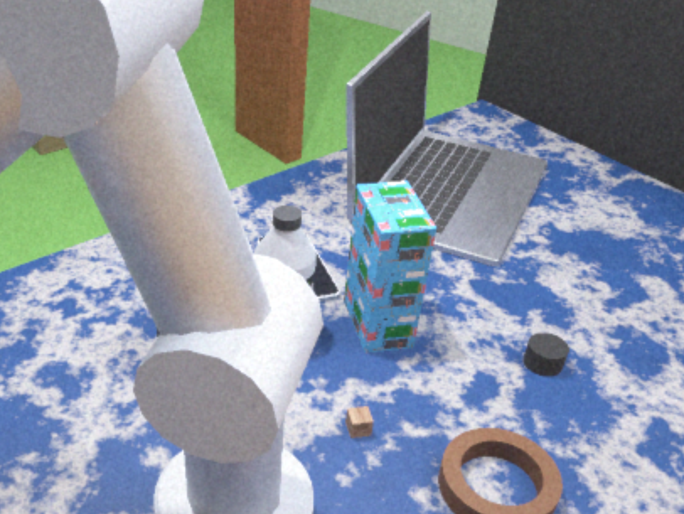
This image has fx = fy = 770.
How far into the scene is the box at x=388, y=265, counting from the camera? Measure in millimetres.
807 mm
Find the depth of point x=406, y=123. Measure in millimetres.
1221 mm
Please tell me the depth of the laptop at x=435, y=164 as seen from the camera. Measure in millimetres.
1224 mm
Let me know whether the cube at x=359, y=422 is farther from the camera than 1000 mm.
no
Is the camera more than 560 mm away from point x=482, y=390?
yes
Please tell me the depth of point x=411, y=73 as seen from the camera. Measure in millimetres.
1191 mm
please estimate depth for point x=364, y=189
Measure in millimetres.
845 mm
